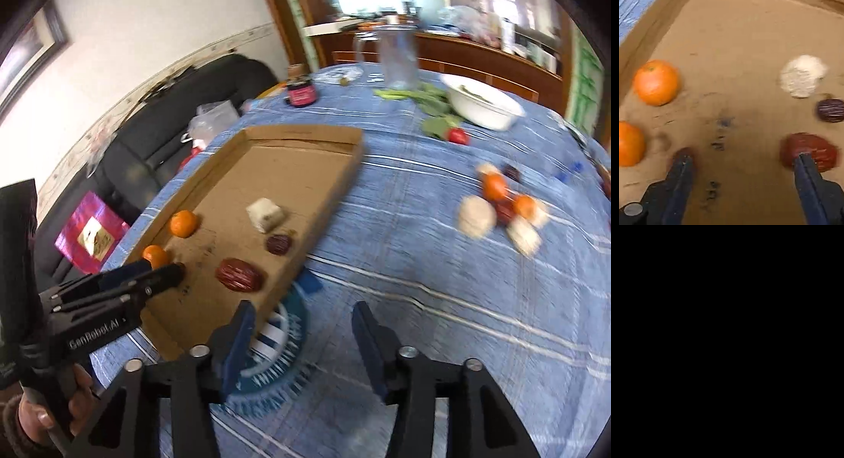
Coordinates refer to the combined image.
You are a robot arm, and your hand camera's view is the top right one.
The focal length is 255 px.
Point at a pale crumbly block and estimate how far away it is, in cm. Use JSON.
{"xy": [802, 76], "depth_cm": 19.6}
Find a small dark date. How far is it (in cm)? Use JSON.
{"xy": [833, 109], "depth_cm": 19.8}
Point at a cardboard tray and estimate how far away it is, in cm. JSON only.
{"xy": [659, 30], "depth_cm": 23.4}
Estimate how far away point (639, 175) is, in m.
0.162
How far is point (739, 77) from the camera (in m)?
0.219
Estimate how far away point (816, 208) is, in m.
0.080
